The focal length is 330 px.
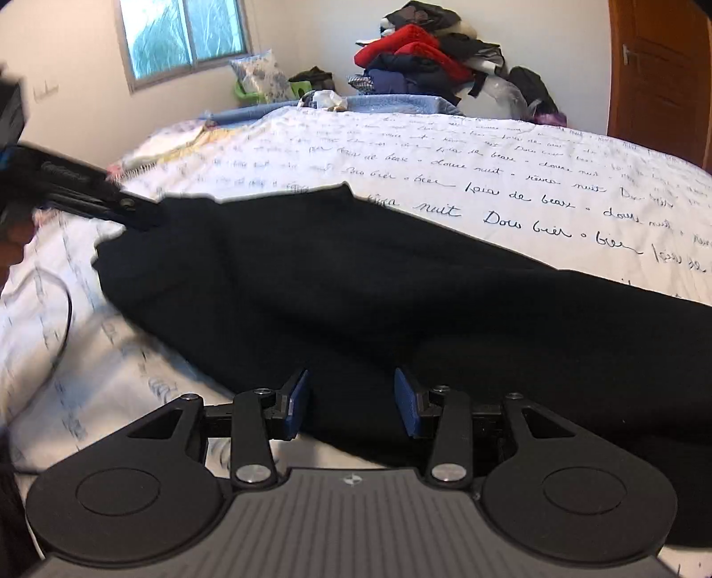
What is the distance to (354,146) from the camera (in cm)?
54.4

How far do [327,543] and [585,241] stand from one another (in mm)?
324

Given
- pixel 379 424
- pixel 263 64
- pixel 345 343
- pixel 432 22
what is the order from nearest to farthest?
1. pixel 379 424
2. pixel 345 343
3. pixel 432 22
4. pixel 263 64

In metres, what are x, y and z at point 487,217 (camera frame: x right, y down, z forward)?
(0.132, -0.085, 0.308)

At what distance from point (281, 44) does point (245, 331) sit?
120.79 inches

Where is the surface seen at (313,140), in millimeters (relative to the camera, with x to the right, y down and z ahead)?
(-80, -325, 612)

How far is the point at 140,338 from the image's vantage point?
8.59 inches

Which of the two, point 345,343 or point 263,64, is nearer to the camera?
point 345,343

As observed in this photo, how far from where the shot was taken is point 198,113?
1.99 metres

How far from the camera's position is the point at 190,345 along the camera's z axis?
181mm

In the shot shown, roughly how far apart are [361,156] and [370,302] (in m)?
0.41

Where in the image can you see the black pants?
(356, 285)

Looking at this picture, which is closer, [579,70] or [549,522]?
[549,522]

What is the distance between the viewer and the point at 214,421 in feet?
0.29

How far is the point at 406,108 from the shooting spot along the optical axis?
959 millimetres

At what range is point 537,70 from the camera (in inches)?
63.52

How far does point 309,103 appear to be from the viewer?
3.403 feet

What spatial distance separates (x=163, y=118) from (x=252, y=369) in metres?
2.51

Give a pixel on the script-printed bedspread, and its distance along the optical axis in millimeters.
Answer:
(490, 147), 485 millimeters
